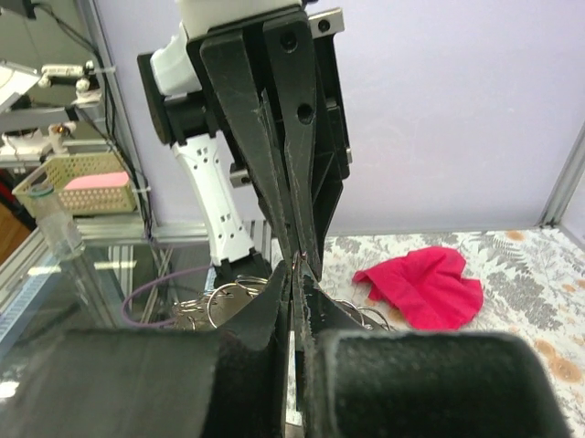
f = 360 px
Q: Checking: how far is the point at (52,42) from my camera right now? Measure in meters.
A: Somewhere near 1.941 meters.
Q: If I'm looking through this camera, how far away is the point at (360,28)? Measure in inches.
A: Looks like 26.1 inches.
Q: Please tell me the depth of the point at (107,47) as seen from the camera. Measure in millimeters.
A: Looks like 661 millimeters.
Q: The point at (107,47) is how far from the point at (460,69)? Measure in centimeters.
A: Around 68.4 centimeters.
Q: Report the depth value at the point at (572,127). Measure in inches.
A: It's roughly 31.1 inches from the lens.
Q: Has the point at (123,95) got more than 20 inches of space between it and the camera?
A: Yes
